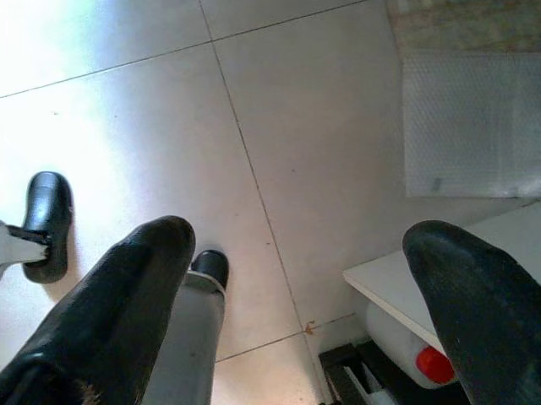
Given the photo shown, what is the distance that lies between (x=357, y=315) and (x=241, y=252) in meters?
0.256

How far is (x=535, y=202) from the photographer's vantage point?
655 millimetres

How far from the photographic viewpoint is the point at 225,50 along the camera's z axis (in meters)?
0.601

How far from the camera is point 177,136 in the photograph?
600 millimetres

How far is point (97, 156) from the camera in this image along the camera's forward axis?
591 millimetres

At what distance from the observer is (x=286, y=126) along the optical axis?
62.0 cm

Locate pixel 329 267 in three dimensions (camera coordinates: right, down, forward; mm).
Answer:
(112, 126, 652)

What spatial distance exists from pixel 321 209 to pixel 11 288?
0.568m

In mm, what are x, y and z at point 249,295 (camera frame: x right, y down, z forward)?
(-39, 179, 643)

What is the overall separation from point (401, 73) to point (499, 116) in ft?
0.691

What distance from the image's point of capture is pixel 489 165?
65.7 centimetres

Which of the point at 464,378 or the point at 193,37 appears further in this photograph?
the point at 193,37

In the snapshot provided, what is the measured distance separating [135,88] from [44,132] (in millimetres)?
173

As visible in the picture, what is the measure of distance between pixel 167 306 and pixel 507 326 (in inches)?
2.78

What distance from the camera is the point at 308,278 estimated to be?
2.135ft

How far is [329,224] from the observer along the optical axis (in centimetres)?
64.4

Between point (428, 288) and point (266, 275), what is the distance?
1.861 feet

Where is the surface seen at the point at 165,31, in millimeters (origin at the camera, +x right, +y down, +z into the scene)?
(-183, -296, 589)

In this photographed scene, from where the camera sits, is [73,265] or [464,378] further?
[73,265]

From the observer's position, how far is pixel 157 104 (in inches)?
23.38

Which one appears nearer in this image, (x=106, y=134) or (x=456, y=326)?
(x=456, y=326)
